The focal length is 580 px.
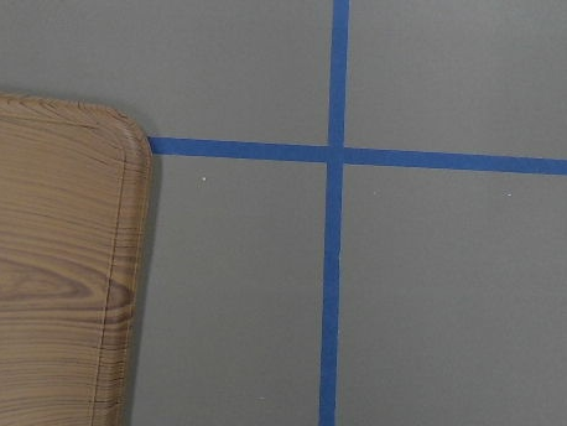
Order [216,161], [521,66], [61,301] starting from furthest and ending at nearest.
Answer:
1. [521,66]
2. [216,161]
3. [61,301]

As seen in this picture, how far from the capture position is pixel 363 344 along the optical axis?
0.346 meters

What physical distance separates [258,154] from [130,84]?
84mm

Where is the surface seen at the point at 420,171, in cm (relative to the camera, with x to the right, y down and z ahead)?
(8.5, -2.6, 35.5)

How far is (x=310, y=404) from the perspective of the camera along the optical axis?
340 mm

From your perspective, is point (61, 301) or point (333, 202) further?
point (333, 202)

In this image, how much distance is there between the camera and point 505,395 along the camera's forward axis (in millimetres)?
354

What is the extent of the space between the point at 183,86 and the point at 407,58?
0.139 m

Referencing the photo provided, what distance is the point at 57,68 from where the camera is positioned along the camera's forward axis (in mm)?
333

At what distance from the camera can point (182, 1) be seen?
0.344 metres

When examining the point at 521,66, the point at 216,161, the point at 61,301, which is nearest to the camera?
the point at 61,301

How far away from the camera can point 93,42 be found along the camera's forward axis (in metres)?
0.337

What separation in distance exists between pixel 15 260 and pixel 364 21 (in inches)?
9.71

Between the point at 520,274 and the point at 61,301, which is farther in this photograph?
the point at 520,274

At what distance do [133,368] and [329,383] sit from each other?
0.376ft

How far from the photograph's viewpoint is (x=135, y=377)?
330 mm

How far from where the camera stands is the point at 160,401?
1.085ft

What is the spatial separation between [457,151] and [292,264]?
125 mm

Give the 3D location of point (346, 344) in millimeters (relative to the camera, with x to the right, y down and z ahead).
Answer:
(37, 79, 344)

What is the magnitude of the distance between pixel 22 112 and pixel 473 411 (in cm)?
31.6

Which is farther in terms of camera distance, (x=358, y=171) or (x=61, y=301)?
(x=358, y=171)

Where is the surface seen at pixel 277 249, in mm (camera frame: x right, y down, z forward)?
(-3, 22, 343)

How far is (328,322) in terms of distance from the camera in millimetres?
344
